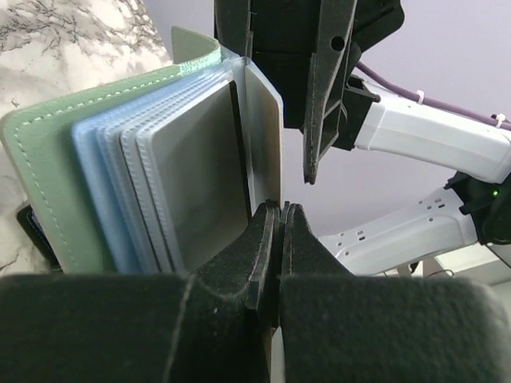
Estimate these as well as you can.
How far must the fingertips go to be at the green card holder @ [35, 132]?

8.8 centimeters.

